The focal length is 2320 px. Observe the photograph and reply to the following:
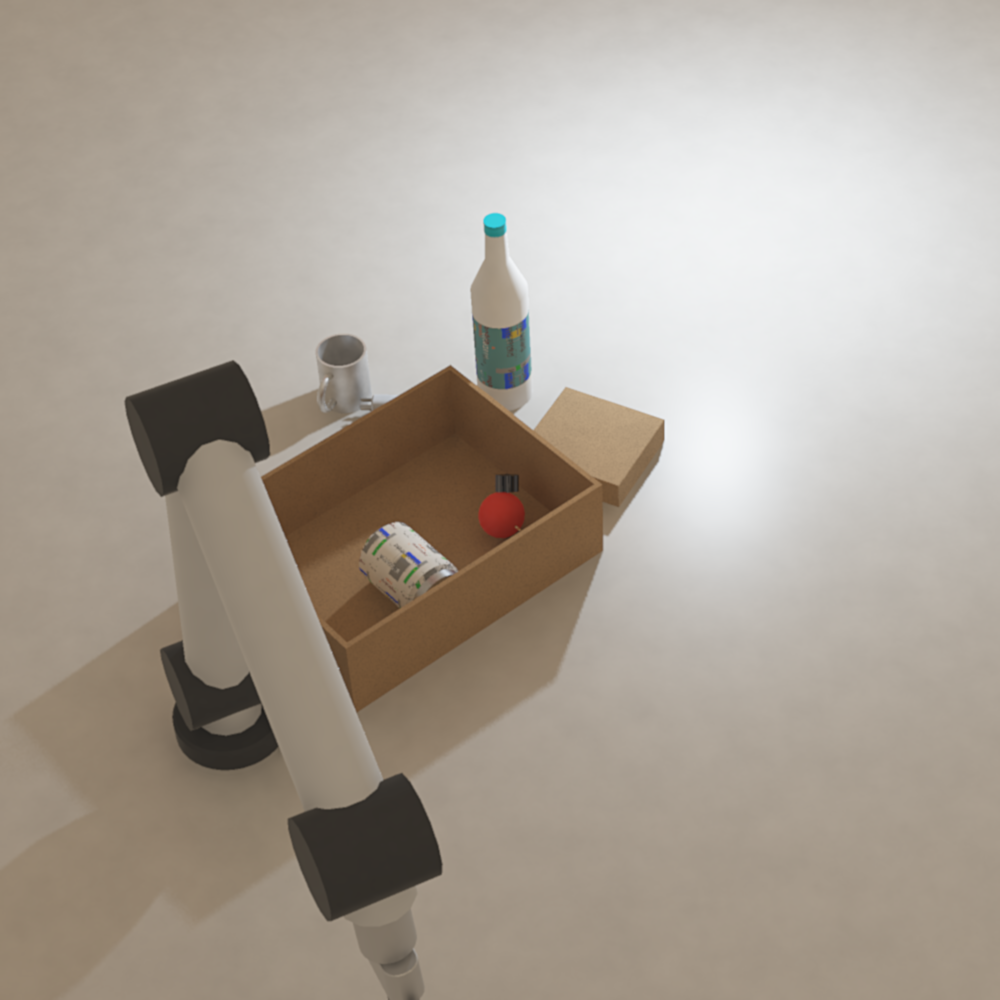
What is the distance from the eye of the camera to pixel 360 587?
294.1cm

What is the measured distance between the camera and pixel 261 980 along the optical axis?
8.350ft

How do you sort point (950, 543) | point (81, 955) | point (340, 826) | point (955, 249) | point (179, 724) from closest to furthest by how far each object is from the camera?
point (340, 826), point (81, 955), point (179, 724), point (950, 543), point (955, 249)

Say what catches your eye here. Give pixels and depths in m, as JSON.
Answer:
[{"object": "gear", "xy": [507, 483], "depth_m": 2.959}, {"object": "jar", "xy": [402, 563], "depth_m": 2.858}]

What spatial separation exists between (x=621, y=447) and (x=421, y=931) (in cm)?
75.8

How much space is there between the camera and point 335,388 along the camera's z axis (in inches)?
123.60

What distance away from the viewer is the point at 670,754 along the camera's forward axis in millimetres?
2736

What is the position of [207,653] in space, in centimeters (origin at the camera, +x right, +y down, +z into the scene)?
(-32.8, 17.2, 260.2)

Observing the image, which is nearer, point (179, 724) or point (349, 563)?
point (179, 724)

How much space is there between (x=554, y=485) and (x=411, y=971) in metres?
0.892

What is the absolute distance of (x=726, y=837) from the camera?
2.650 metres

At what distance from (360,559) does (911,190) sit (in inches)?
43.24

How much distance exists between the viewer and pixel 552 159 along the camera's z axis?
3543mm

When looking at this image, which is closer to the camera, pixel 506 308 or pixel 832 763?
pixel 832 763

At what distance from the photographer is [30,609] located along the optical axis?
2945mm

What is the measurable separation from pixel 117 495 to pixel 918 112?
4.560 feet

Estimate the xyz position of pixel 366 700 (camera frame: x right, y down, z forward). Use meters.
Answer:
(-0.161, 0.242, 2.802)

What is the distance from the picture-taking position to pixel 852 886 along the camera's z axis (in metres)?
2.595
